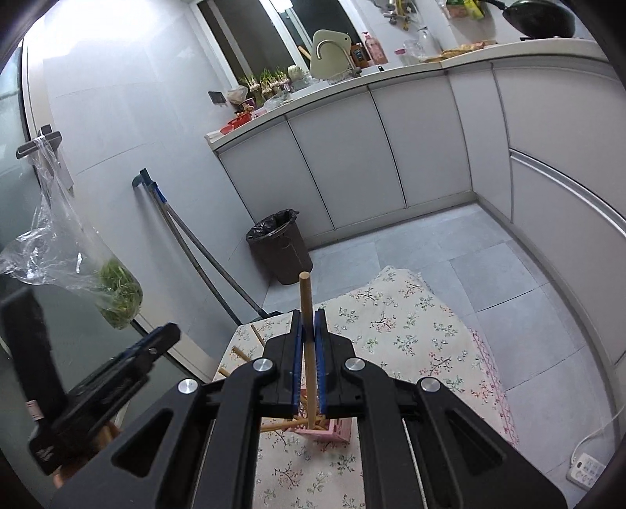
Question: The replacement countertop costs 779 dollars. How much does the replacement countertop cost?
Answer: The replacement countertop costs 779 dollars.

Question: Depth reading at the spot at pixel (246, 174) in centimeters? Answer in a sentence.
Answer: The depth is 114.3 cm.

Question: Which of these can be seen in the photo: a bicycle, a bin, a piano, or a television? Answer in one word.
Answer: Bin

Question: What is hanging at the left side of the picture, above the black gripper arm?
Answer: A clear plastic bag with greens

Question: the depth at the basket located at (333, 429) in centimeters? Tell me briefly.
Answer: 25.7 cm.

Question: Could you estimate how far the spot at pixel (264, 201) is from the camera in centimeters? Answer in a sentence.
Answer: It's about 122.5 cm away.

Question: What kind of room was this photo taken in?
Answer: It was taken in a kitchen.

